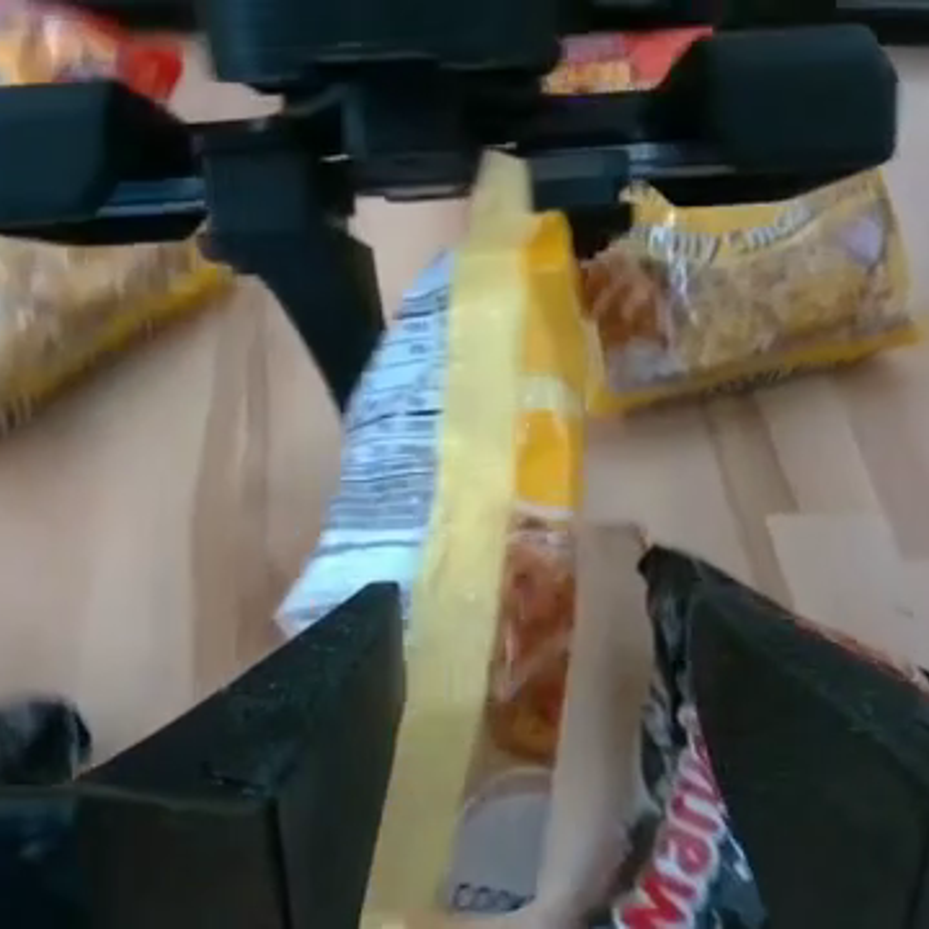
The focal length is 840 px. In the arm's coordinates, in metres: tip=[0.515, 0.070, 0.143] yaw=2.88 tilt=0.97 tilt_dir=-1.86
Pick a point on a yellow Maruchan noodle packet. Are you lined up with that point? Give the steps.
Yellow Maruchan noodle packet: at (455, 504)
Where the gripper would land if lowered straight down: (544, 636)
Gap right in the picture ≈ -0.012 m
Gap up in the picture ≈ 0.018 m
Picture right, in the arm's axes = (cos(yaw), sin(yaw)) = (cos(2.88), sin(2.88)) = (-0.966, 0.259)
Picture up, in the arm's axes = (-sin(yaw), cos(yaw)) = (-0.259, -0.966)
Move = gap right · picture right + gap up · picture up = -0.012 · (-0.966, 0.259) + 0.018 · (-0.259, -0.966) = (0.007, -0.020) m
Target = tip + move = (0.515, 0.070) + (0.007, -0.020) = (0.522, 0.050) m
Distance to move = √(0.007² + (-0.020)²) = 0.021 m
Lined up (within 0.02 m)? 0.021 ≥ 0.02, so no
